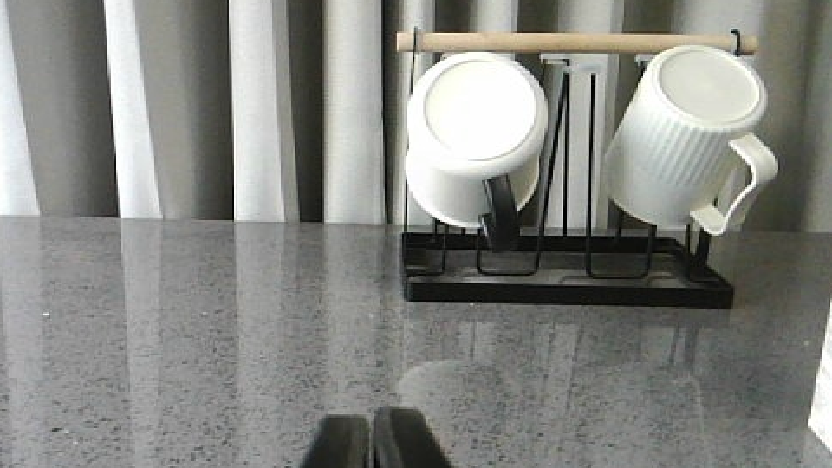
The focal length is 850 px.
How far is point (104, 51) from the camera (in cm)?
78.2
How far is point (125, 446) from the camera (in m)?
0.39
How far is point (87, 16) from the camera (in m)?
0.77
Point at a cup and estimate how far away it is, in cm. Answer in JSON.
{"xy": [683, 137], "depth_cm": 52.1}
